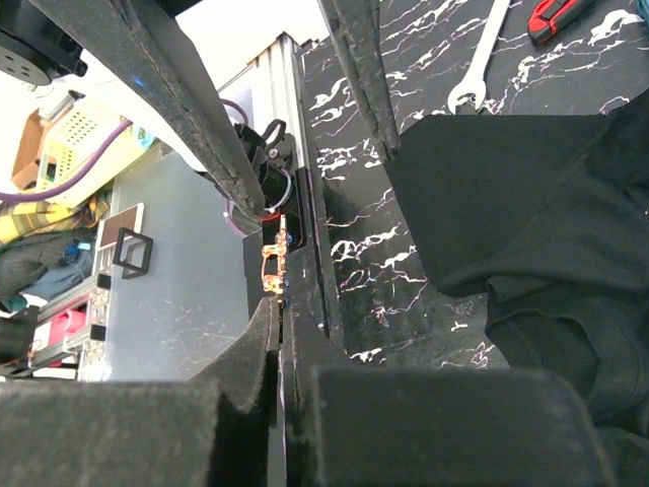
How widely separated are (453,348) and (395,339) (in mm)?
62

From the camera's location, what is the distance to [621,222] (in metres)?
0.36

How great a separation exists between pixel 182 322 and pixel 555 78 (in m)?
0.60

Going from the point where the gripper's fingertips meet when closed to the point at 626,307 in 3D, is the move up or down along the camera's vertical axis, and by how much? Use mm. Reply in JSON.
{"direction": "down", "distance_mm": 29}

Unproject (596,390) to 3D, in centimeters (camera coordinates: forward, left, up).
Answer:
(32.8, -19.5, -10.5)

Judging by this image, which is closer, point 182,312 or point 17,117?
point 182,312

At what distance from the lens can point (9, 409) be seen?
0.100ft

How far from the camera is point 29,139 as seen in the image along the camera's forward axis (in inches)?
78.31

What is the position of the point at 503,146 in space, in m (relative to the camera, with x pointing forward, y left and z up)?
(0.467, -0.183, 0.100)

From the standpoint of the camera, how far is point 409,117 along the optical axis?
559 mm

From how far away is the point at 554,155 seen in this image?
0.43 m

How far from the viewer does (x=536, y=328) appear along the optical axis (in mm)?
392

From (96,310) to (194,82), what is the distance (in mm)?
864

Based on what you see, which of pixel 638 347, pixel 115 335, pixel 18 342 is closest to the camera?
pixel 638 347

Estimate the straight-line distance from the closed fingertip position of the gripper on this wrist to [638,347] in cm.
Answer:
31.4

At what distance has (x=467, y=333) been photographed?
0.43 metres

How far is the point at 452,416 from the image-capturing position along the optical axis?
3.3 centimetres

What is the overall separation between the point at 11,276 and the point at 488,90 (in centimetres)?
107.9

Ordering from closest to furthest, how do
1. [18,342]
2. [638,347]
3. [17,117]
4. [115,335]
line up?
[638,347] → [115,335] → [18,342] → [17,117]

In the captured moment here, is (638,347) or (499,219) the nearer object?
(638,347)

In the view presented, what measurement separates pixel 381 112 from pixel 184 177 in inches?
30.65

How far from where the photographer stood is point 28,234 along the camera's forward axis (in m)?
0.97

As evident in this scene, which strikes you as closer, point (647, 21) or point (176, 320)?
point (647, 21)

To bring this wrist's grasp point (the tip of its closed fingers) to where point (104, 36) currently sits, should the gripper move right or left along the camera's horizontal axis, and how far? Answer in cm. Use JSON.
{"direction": "left", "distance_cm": 3.6}

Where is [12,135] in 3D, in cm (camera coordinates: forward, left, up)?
(221.7, 167.1, 58.1)

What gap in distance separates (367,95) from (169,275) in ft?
2.33

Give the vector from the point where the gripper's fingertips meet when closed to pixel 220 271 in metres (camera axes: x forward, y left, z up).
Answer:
(0.529, 0.149, -0.023)
